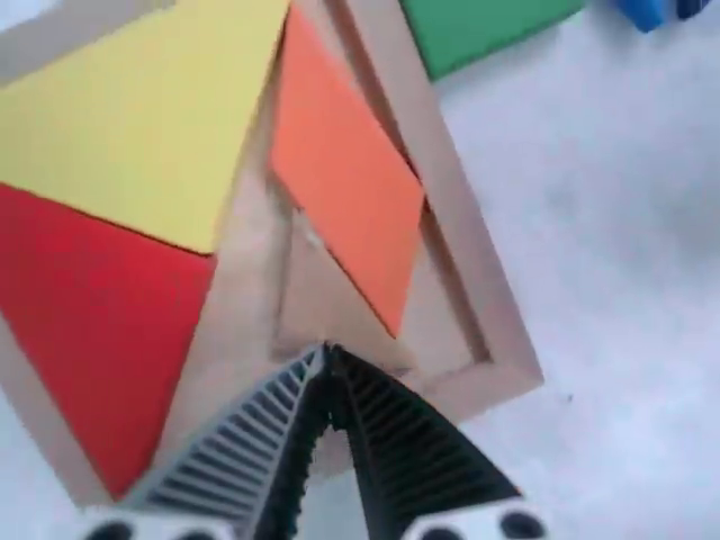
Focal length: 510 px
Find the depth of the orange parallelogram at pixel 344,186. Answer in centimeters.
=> About 10.8 cm
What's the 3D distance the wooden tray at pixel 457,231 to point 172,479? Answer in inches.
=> About 2.9 in
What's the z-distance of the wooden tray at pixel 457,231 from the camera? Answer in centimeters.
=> About 11.1 cm
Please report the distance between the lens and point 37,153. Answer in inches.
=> About 4.0 in
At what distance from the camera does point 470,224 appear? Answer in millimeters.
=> About 111 mm
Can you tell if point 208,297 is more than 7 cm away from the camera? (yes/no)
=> Yes
